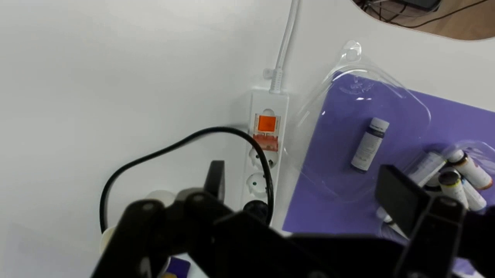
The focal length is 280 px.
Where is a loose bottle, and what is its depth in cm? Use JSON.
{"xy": [369, 144], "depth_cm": 38.5}
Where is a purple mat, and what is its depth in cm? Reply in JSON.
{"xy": [328, 216], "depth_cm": 44.9}
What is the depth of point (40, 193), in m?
0.460
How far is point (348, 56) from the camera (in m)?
0.370
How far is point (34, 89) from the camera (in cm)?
40.4
